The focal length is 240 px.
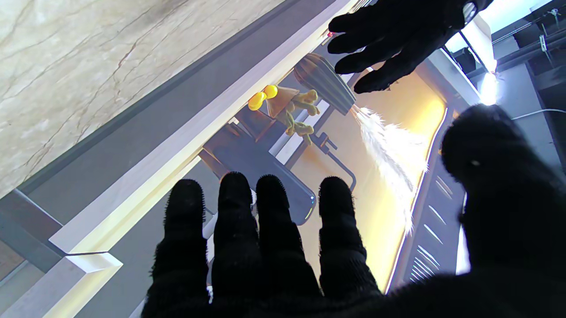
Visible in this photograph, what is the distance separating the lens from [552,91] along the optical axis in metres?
2.727

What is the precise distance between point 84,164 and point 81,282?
0.172 meters

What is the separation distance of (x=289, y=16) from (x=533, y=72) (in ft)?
12.953

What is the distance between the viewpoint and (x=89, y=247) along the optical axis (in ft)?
1.138

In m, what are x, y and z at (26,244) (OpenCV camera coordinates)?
(-0.348, 0.116, 0.321)

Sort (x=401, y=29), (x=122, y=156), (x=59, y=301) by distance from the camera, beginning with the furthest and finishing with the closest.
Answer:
(x=122, y=156) > (x=59, y=301) > (x=401, y=29)

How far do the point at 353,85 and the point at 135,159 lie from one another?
1.947ft

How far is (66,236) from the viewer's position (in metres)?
0.341

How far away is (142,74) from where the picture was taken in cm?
37.0

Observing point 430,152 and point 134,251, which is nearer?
point 134,251

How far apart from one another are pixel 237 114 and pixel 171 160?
16.6 centimetres

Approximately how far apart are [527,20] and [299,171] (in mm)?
4693

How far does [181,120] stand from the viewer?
46.3cm

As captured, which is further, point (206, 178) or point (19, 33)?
point (206, 178)

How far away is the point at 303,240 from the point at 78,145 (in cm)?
42.4

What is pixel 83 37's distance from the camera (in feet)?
0.721

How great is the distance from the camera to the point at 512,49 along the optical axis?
3347mm

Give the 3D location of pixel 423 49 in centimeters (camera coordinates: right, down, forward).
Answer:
(14.4, -11.2, 24.5)

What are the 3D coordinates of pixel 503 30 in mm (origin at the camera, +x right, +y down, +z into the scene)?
(3236, -1888, 3466)

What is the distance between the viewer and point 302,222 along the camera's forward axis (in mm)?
498

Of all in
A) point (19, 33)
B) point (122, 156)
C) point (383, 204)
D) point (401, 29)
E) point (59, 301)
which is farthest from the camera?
point (383, 204)

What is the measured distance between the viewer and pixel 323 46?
708 millimetres

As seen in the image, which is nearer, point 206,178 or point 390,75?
point 390,75
